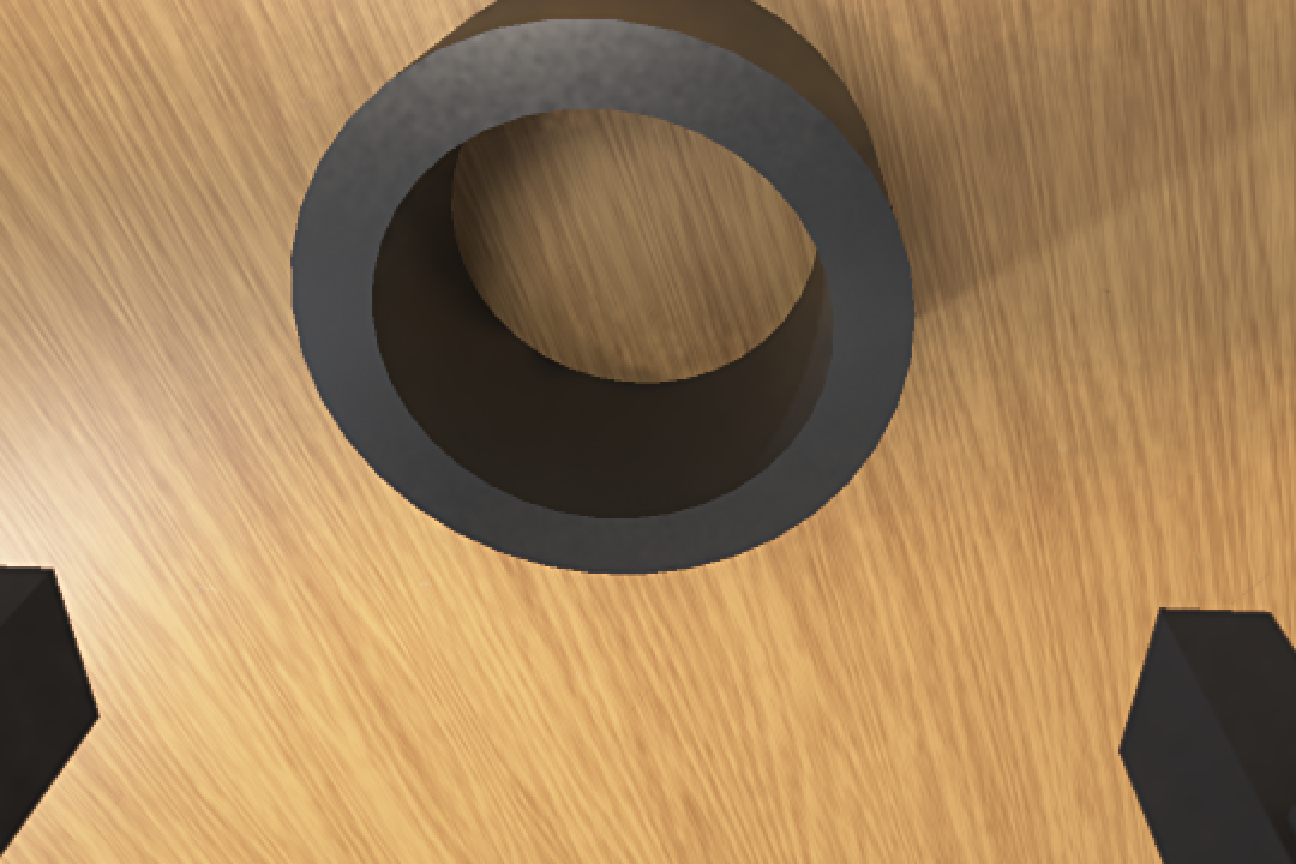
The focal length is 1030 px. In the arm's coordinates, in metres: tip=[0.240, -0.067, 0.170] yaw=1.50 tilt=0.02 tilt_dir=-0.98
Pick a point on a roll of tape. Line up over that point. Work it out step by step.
Roll of tape: at (548, 421)
Where the gripper would land: (688, 225)
Offset right in the image ≈ -0.027 m
Offset up in the image ≈ -0.035 m
Image right, in the arm's axes = (cos(yaw), sin(yaw)) = (cos(1.50), sin(1.50)) = (0.071, 0.997)
Image up, in the arm's axes = (-sin(yaw), cos(yaw)) = (-0.997, 0.071)
Move = offset right × image right + offset up × image up = -0.027 × (0.071, 0.997) + (-0.035) × (-0.997, 0.071) = (0.033, -0.029) m
Goal = tip + move = (0.240, -0.067) + (0.033, -0.029) = (0.273, -0.096) m
Length of the move = √(0.033² + (-0.029)²) = 0.044 m
Lined up before moving (within 0.02 m)? 0.044 ≥ 0.02, so no
